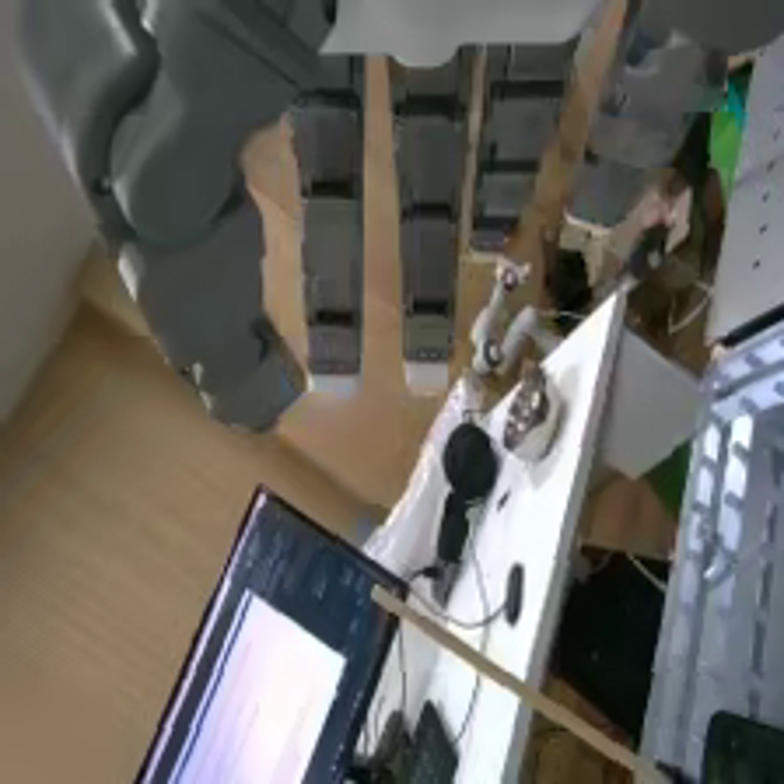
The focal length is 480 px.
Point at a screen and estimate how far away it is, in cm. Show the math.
Position in the image: (264, 673)
Edge pixels: (198, 635), (366, 705)
Span in pixels = √((366 − 198)² + (705 − 635)²) = 182 px
Physical span ≈ 32.0 cm
Distance from the camera = focal length × physical span ÷ span in pixels = 480 × 32.0 ÷ 182 = 84.4 cm
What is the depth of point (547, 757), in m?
1.513
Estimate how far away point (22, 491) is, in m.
2.478
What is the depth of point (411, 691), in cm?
90.4
